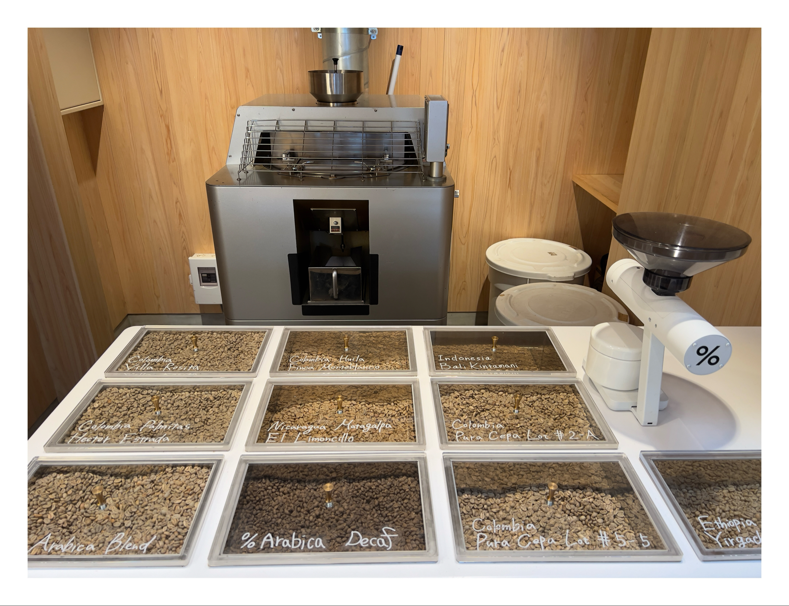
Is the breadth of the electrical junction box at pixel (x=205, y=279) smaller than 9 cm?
Nope.

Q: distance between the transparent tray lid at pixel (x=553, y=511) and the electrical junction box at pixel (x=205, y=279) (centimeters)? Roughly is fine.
213 cm.

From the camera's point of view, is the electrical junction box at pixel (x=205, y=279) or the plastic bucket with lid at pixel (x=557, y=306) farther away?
The electrical junction box.

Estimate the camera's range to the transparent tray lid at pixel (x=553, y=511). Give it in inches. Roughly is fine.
43 in.

